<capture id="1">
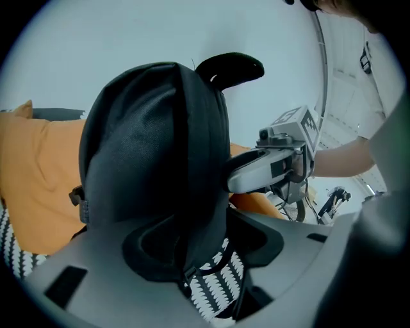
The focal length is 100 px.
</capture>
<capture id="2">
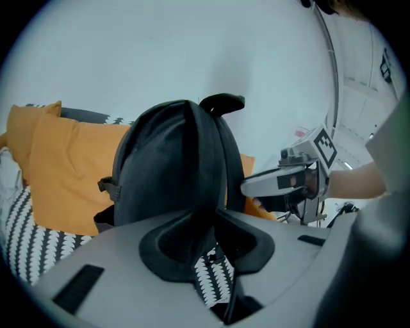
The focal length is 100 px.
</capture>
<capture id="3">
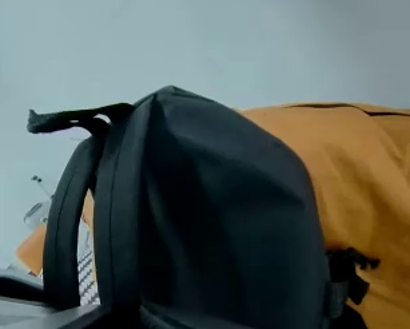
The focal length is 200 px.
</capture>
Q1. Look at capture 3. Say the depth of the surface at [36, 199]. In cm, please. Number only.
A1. 147.7

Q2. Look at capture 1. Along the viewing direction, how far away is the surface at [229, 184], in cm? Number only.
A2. 10.3

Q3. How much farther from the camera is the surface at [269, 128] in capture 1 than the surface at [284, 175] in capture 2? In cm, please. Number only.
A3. 3.8

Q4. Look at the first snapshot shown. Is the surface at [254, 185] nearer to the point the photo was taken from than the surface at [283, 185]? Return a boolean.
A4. True

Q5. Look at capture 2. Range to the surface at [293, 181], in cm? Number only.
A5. 11.3

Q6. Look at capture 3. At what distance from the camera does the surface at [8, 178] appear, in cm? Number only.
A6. 127.5

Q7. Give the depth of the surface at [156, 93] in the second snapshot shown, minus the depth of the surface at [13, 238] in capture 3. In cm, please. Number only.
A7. -91.4

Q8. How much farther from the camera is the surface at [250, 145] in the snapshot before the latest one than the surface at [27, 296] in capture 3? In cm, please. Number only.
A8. 61.9

